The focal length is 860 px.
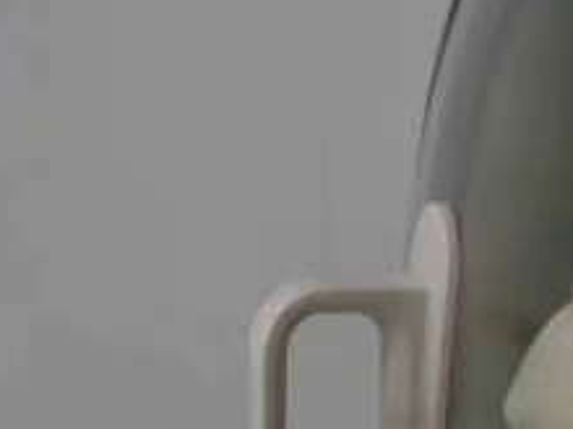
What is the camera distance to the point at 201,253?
0.506 meters

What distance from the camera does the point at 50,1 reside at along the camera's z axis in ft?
1.634

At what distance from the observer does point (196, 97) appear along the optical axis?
1.660ft

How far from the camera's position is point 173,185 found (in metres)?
0.504

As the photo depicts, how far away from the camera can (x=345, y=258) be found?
520 mm

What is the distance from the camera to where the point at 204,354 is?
1.663ft

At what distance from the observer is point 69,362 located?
19.58 inches

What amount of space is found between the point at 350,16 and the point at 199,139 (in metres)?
0.114

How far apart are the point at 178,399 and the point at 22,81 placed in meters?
0.208

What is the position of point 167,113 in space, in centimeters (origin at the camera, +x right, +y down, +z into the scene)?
(-7.0, -5.9, 50.4)

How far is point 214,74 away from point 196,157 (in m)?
0.049

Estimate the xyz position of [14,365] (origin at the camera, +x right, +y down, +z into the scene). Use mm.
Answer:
(-162, 90, 494)

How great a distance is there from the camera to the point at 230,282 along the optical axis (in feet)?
1.670

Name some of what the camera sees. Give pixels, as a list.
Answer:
- cover (530,92)

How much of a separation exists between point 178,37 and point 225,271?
0.456ft
